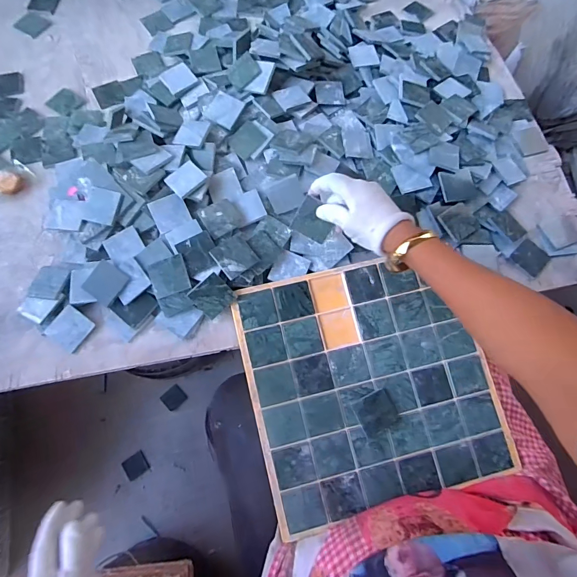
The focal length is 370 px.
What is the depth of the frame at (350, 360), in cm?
50.6
